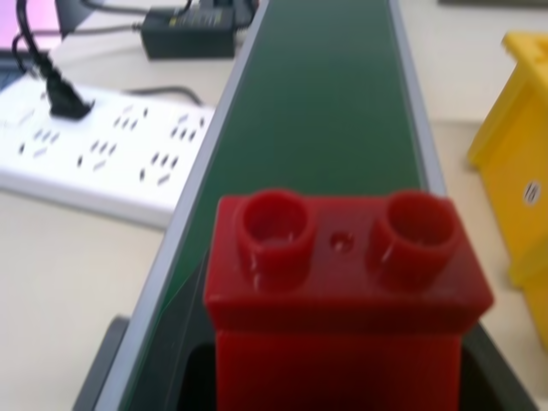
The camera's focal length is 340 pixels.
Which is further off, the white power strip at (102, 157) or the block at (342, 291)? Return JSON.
{"result": "white power strip"}
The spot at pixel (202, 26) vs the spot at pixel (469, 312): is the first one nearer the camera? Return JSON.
{"result": false}
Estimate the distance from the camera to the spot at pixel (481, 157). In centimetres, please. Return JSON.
{"result_cm": 20.8}
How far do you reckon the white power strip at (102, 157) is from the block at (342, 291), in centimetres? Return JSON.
{"result_cm": 19.5}
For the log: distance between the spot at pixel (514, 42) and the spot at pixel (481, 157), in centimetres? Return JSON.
{"result_cm": 6.5}
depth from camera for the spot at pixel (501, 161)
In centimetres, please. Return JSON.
{"result_cm": 19.1}
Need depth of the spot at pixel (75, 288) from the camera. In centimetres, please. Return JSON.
{"result_cm": 17.3}
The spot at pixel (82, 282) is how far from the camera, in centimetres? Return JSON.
{"result_cm": 17.5}
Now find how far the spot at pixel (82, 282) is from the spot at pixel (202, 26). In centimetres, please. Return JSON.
{"result_cm": 25.1}
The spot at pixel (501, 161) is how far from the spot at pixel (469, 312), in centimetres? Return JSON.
{"result_cm": 17.6}
